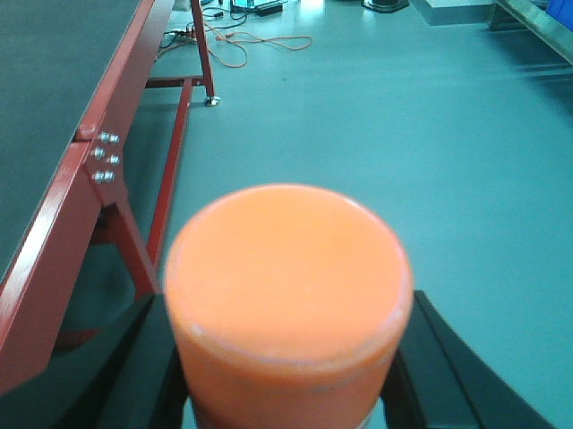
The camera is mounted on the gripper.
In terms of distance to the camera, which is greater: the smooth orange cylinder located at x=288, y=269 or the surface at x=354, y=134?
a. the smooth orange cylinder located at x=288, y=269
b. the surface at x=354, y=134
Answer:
b
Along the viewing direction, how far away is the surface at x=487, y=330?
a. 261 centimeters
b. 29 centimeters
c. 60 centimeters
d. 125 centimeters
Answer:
d
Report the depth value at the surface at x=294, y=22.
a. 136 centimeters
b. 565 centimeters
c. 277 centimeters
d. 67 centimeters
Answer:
c
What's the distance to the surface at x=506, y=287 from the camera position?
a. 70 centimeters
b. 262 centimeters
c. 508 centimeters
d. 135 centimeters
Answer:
d
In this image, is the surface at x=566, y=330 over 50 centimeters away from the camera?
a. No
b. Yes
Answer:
b
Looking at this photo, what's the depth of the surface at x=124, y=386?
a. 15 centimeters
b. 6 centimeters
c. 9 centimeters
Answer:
c
